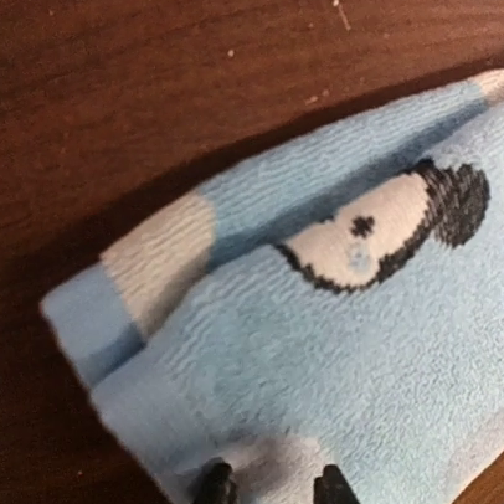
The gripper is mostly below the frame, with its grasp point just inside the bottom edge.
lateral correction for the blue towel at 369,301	right
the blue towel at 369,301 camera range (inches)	3.9
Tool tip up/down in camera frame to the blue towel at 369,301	up
